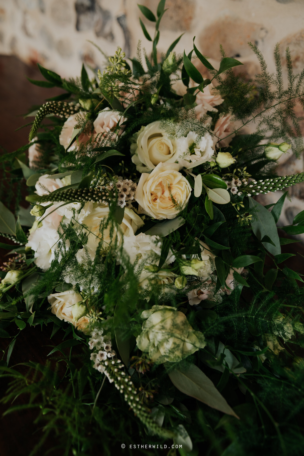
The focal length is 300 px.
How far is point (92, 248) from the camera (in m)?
0.35
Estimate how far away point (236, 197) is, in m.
0.38
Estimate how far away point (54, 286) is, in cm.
37.8
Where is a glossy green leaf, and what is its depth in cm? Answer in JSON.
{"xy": [199, 387], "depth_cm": 30.3}
